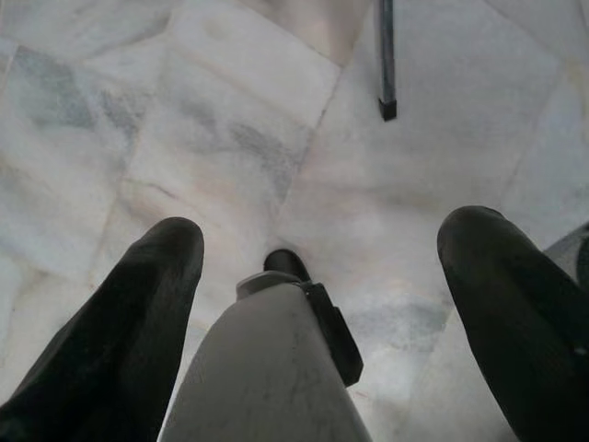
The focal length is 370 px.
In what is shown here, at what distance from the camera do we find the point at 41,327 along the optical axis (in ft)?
1.998

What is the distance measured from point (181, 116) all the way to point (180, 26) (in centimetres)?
14.6

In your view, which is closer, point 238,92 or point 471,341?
point 471,341

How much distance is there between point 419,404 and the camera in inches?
23.21

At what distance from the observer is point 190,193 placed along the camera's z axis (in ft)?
1.962

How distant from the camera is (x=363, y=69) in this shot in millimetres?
575

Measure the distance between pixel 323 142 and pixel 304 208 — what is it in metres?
0.110

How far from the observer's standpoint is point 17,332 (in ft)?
2.007

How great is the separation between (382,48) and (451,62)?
0.162 m

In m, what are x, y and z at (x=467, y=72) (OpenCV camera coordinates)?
(0.270, -0.235, 0.569)

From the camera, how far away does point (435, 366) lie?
1.923ft

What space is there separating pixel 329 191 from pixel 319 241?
8.3cm

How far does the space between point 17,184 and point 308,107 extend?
502mm

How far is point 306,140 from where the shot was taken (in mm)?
588

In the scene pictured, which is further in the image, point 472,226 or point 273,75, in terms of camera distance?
point 273,75

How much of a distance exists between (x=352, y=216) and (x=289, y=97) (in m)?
0.215

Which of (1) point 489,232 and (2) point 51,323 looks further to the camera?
(2) point 51,323

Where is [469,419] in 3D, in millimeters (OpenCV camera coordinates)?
(284, 318, 589)

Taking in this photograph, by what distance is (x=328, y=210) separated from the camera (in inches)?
23.23

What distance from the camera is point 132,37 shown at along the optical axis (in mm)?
594

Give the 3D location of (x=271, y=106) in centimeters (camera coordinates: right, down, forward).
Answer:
(-3.6, -18.6, 58.8)
